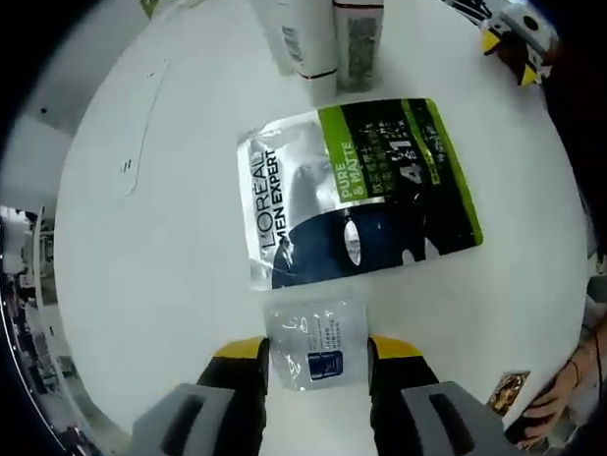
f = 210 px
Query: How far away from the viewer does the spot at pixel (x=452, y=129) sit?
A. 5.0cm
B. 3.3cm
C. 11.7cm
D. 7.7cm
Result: C
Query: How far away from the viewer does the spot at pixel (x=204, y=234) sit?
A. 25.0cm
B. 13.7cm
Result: B
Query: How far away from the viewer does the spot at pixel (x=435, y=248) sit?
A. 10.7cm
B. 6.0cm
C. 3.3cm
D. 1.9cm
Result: A
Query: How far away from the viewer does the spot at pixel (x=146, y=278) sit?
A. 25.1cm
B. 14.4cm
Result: B
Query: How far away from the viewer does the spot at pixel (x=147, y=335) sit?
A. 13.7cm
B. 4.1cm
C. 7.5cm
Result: A
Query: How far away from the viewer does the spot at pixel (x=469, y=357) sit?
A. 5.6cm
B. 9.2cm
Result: B
